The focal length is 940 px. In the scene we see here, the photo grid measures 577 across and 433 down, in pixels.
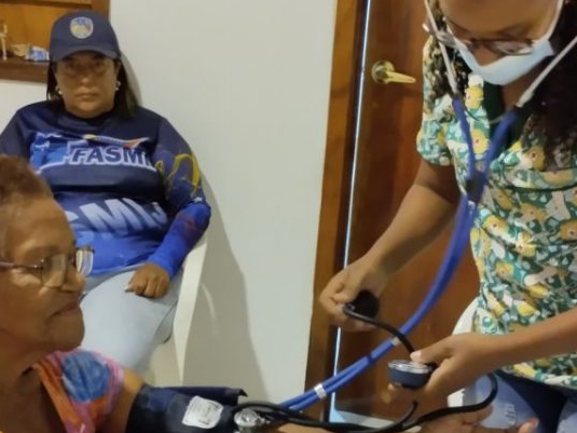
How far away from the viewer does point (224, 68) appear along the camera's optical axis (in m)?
2.61

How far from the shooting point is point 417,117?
2.64 metres

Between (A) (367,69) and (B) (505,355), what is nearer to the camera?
(B) (505,355)

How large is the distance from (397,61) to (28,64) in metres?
1.04

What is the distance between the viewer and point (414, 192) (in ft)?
4.79

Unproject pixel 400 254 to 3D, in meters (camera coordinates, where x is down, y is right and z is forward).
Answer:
(0.06, 0.17, 1.43)

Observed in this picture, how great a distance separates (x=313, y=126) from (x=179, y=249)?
1.65ft

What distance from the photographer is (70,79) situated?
254 centimetres

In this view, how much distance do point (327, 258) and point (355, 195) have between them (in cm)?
21

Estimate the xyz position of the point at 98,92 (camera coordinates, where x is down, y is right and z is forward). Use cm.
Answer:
(-33, -51, 255)

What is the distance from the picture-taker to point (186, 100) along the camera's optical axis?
265cm

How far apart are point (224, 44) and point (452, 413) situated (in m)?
1.59

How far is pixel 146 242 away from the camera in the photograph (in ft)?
8.29

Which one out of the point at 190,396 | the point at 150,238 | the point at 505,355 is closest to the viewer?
the point at 505,355

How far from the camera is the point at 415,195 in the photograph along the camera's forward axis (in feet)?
4.78

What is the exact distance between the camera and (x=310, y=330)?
2.72m

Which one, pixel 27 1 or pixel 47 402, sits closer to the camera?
pixel 47 402

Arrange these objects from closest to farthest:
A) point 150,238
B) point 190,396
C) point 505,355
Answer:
1. point 505,355
2. point 190,396
3. point 150,238

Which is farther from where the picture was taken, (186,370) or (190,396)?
(186,370)

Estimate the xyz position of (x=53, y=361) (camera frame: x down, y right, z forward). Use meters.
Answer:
(0.19, -0.31, 1.22)

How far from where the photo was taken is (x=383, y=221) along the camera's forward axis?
8.96 feet

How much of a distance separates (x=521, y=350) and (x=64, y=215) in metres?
0.57

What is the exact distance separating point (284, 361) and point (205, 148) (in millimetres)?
667
